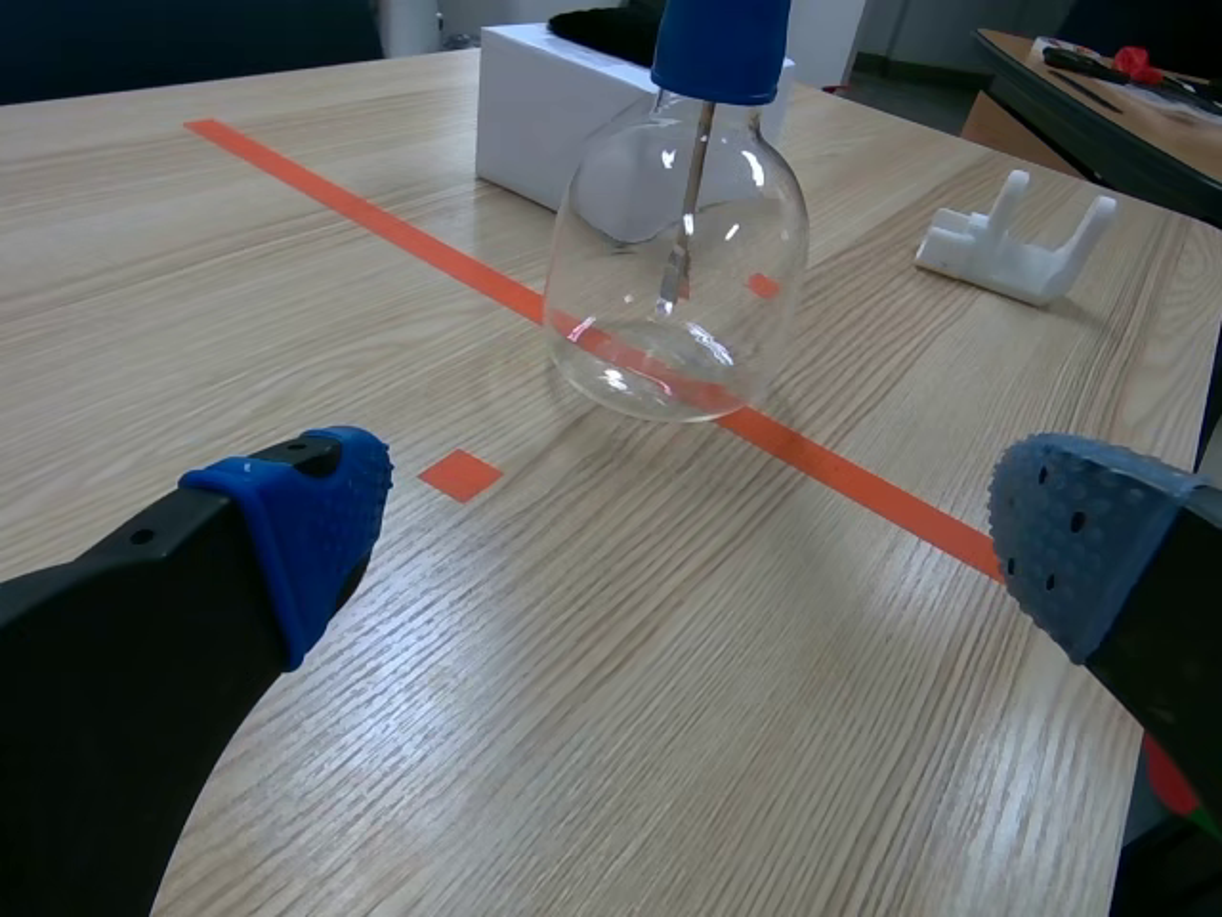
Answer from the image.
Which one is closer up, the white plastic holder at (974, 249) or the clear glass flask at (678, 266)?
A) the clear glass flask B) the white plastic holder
A)
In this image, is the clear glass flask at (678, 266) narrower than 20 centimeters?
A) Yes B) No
A)
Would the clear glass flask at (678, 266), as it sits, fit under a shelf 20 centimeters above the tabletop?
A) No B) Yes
B)
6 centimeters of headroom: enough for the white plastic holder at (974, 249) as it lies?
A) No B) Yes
B)
